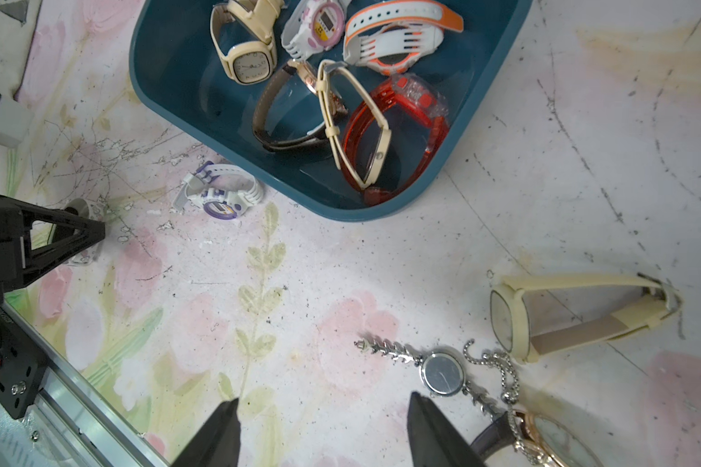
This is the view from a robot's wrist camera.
Prompt: quick check: the cream watch at (572, 315) left or right of the tool tip
Response: Right.

Prompt: How far are the tips of the gripper jaws from the rose-gold watch at (563, 451)?
Response: 5.4 inches.

Prompt: Looking through the gripper camera, what's the vertical distance between the gripper's aim line and the storage box at (154, 72)?
Response: Up by 3.7 inches.

